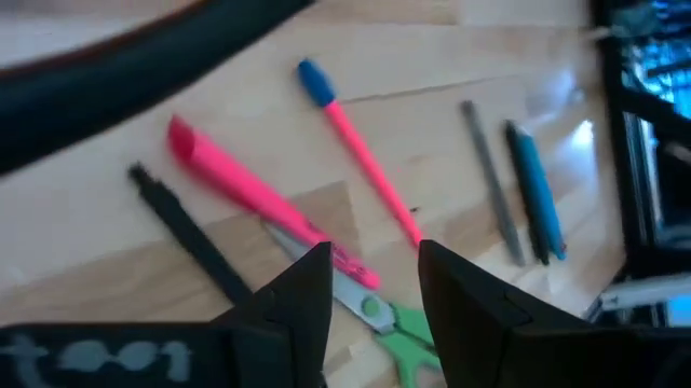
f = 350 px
- With columns numbered from the left edge, is the column shift that would bring the pink highlighter at 200,155 to the centre positive or negative?
= positive
- In normalised coordinates running from -1 at the right edge to +1 at the left edge, is the pink highlighter at 200,155's horizontal coordinate negative or positive?
= positive
